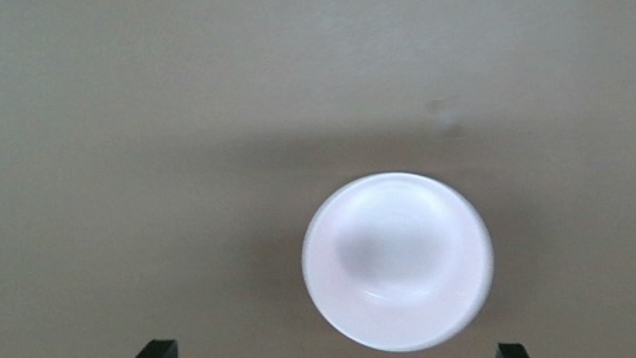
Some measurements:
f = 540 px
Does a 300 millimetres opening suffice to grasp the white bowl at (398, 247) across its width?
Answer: yes
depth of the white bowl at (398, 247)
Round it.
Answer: Looks like 39 centimetres.
